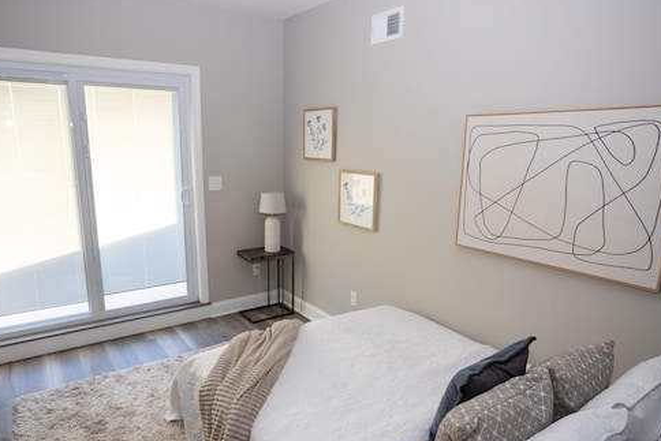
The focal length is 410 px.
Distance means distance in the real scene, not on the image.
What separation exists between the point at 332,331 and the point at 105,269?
2.13m

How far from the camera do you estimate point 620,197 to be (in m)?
1.87

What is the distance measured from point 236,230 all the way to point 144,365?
57.6 inches

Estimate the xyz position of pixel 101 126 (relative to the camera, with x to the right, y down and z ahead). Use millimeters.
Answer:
(-1821, -743, 3225)

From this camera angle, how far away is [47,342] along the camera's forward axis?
3.04 metres

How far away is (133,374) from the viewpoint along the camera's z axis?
9.22ft

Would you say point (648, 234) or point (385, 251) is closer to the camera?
point (648, 234)

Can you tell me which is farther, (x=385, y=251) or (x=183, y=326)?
(x=183, y=326)

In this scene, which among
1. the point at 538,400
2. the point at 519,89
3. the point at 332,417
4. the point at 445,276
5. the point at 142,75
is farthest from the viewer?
the point at 142,75

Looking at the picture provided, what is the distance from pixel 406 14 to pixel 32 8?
2.49m

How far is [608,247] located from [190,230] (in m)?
3.11

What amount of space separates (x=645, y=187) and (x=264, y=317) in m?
3.04

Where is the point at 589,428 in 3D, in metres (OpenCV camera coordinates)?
(0.69, 0.56, 1.12)

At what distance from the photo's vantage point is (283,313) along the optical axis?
4009 millimetres

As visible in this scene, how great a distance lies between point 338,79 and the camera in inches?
131

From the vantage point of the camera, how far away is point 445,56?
8.32ft

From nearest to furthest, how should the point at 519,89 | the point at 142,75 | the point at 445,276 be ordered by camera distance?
1. the point at 519,89
2. the point at 445,276
3. the point at 142,75

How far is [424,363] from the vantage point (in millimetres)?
2133

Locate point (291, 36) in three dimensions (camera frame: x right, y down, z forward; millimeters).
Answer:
(-362, -1646, 3796)

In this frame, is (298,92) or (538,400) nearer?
(538,400)

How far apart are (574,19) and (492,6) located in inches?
17.7

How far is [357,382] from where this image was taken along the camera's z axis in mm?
1941

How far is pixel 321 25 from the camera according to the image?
3.44m
